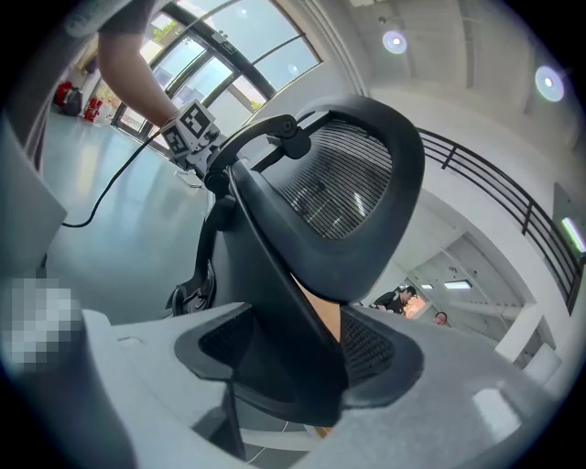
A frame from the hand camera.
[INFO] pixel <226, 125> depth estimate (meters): 2.4
